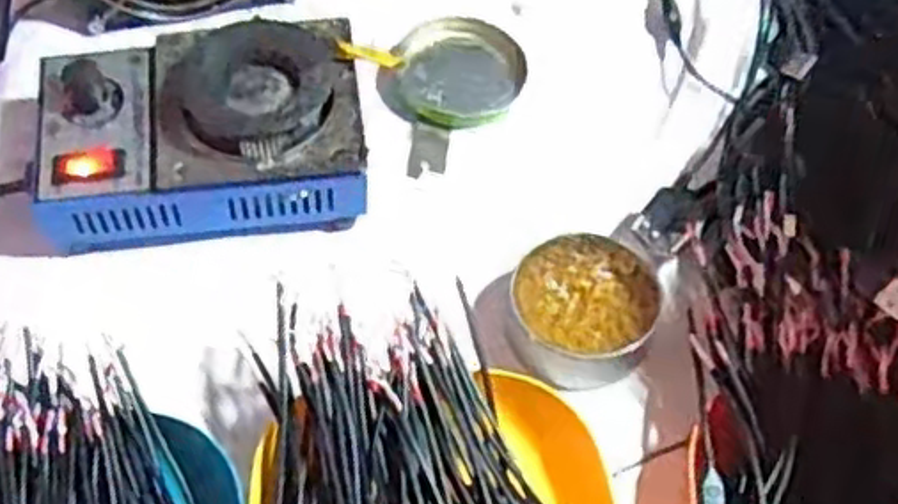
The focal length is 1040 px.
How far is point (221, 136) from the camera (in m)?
0.461
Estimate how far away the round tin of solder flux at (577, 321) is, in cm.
46.1
